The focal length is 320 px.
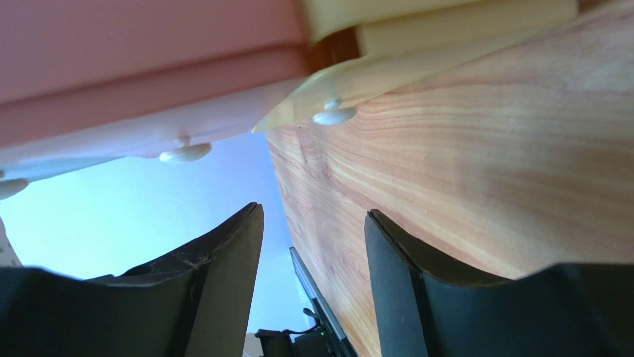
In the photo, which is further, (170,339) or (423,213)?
(423,213)

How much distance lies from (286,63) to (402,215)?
0.545 ft

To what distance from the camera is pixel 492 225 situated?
133mm

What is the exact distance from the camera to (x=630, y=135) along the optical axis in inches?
3.14

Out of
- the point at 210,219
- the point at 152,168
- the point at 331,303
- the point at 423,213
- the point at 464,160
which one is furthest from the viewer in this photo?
the point at 210,219

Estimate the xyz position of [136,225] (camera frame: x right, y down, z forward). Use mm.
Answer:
(-408, 112, 735)

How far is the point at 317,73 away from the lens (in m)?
0.064

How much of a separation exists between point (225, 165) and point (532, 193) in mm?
703

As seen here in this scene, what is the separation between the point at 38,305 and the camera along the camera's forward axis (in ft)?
0.116

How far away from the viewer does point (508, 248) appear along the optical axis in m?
0.128

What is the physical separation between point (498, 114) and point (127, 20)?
0.383 feet

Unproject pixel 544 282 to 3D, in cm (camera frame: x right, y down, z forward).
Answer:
(2.7, 1.3, 3.8)

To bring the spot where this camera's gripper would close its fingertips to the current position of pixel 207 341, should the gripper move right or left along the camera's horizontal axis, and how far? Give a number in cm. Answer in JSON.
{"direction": "left", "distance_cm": 2.6}

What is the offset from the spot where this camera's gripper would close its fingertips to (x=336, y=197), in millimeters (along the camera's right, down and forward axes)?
(26, 4, 189)

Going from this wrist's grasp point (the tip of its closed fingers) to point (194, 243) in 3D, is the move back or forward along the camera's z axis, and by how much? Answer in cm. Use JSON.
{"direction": "back", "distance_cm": 5.2}

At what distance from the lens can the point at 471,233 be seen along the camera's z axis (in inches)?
5.78

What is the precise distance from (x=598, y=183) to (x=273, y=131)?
55.6cm

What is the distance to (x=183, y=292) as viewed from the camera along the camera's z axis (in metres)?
0.065

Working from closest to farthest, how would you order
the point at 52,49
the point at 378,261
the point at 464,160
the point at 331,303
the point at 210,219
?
the point at 52,49, the point at 378,261, the point at 464,160, the point at 331,303, the point at 210,219

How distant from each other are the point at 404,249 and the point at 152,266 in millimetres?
68

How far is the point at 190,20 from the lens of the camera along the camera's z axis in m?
0.056

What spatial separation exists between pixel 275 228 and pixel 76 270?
0.465m

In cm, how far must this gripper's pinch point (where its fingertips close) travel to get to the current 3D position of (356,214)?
14.8

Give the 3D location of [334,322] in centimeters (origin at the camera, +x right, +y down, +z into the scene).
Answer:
(3.6, 24.3, 53.4)

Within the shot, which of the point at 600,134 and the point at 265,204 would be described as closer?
the point at 600,134

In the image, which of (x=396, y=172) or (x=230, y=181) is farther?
(x=230, y=181)

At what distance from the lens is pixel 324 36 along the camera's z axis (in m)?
0.060
